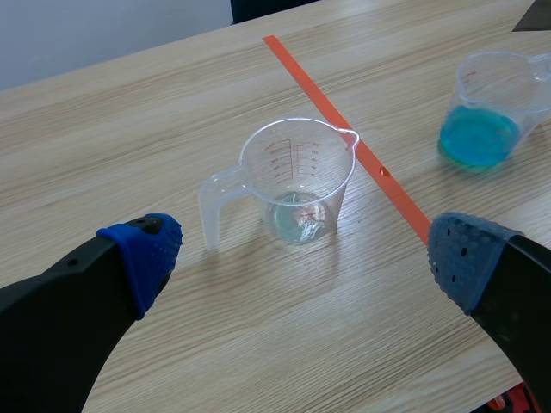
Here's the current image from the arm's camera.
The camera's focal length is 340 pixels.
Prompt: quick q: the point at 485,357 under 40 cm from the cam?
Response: yes

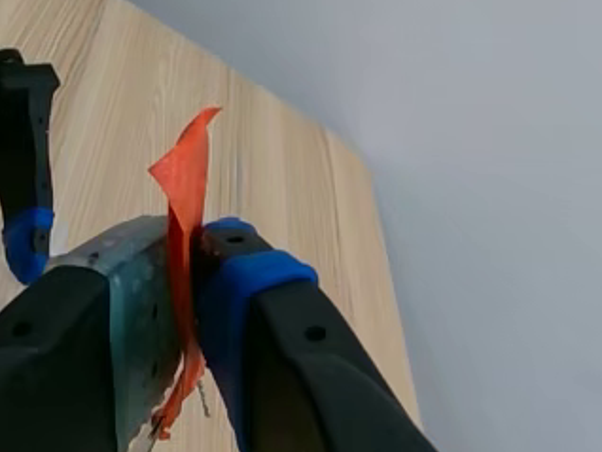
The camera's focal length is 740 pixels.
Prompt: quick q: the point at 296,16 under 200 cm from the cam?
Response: yes

